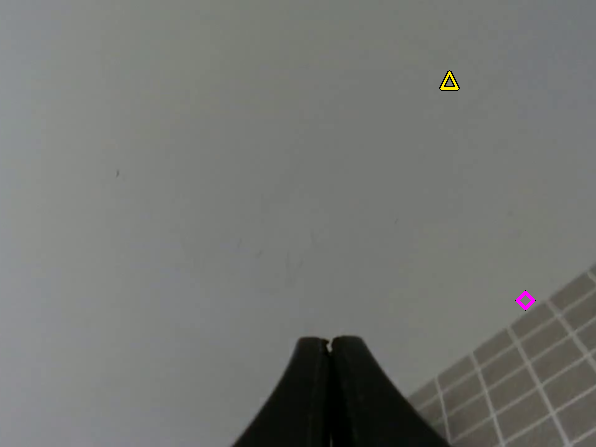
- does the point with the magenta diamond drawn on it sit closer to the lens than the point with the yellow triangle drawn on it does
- no
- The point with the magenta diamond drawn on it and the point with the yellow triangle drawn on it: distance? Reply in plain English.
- roughly 9.1 in
